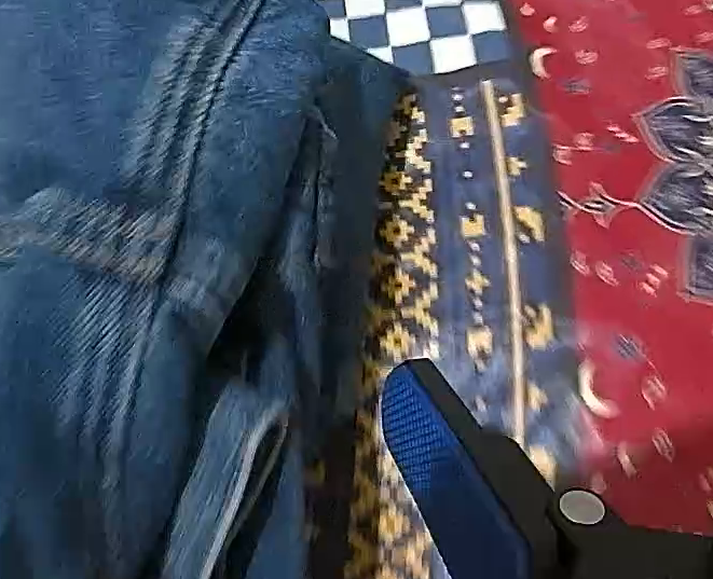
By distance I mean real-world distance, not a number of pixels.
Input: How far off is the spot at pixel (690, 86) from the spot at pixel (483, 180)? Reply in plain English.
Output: My estimate is 8.5cm.
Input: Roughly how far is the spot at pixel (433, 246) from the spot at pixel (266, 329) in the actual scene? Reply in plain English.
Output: Somewhere around 6.9cm.
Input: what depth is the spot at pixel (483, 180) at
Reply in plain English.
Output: 20.4cm, roughly.
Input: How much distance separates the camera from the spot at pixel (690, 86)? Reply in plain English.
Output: 20.3cm from the camera.
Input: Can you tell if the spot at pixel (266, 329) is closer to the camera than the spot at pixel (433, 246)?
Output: yes
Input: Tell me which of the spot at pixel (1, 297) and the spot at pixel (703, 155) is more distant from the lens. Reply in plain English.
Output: Farther: the spot at pixel (703, 155)
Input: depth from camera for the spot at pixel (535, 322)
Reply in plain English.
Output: About 18.7cm from the camera.
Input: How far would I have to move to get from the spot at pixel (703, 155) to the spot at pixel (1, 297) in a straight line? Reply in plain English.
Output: They're about 20.7cm apart.
